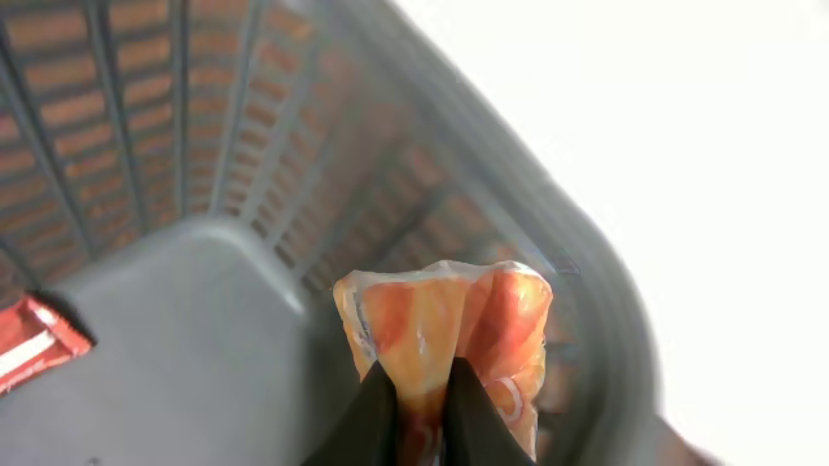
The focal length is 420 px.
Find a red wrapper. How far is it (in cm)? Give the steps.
Location: (42, 342)
Edges: (14, 305), (45, 369)
Apparent size = sqrt((45 - 14)^2 + (369 - 305)^2) = 71 px
Real size ≈ 4.6 cm
Distance = focal length * real size / apparent size = 420 * 4.6 / 71 = 27.2 cm
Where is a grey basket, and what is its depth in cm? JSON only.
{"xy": [254, 149], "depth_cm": 31.7}
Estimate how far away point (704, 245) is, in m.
0.426
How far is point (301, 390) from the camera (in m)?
0.345
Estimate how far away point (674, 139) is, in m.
0.393
